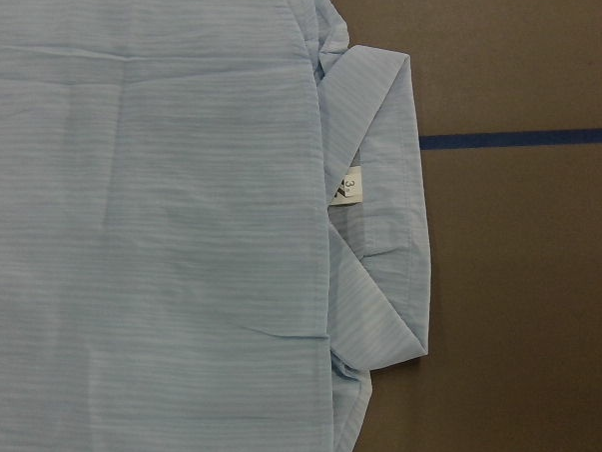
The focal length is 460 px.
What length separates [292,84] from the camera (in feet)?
1.060

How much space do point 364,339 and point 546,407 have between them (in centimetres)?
11.6

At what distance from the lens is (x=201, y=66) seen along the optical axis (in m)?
0.332

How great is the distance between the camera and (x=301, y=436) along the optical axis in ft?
0.935

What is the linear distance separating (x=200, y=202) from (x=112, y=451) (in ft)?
0.555

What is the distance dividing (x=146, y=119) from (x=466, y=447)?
300mm

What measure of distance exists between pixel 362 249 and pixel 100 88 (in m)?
0.221

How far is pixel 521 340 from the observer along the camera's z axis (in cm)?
28.6

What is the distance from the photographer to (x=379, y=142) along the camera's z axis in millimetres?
309

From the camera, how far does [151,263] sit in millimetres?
309

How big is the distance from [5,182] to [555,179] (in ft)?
1.237

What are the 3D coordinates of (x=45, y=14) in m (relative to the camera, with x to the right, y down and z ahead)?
(-0.195, -0.161, 0.352)

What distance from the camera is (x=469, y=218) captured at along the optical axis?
0.301 metres

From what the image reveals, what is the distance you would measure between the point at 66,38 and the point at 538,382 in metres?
0.404

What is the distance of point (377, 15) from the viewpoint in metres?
0.330

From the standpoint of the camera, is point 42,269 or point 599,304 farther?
point 42,269

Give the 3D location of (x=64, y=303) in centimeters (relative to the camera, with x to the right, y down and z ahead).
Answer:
(-15.9, 5.2, 31.1)

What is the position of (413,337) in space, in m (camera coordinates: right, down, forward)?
(0.070, 0.069, 0.285)

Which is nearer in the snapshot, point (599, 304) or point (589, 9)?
point (599, 304)

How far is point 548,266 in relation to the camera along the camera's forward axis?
11.50 inches

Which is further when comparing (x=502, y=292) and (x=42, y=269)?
(x=42, y=269)
